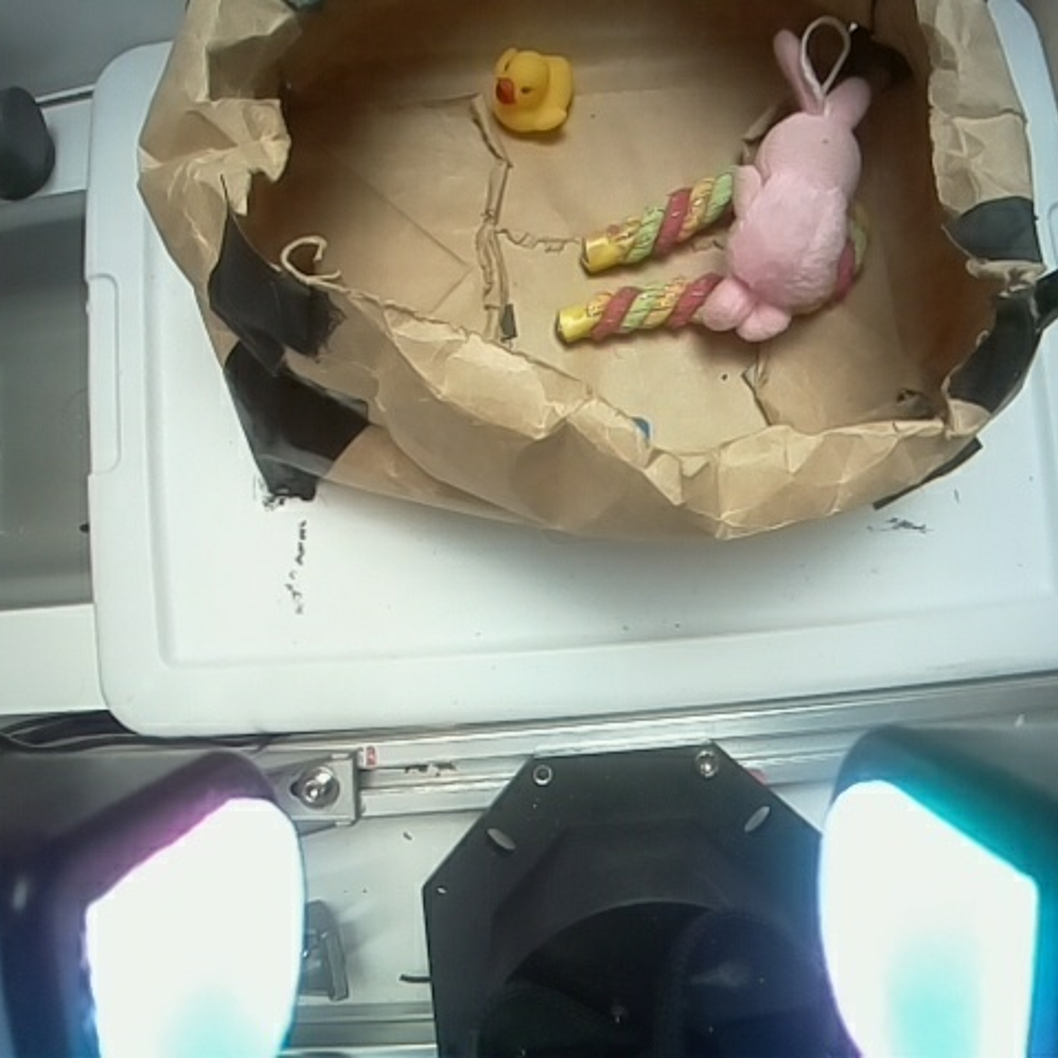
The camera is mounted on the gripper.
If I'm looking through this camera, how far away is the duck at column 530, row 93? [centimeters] 29.1 cm
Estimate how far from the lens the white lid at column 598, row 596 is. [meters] 0.288 m
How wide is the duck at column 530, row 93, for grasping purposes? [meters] 0.032 m
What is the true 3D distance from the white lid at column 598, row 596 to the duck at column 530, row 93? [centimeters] 20.7 cm
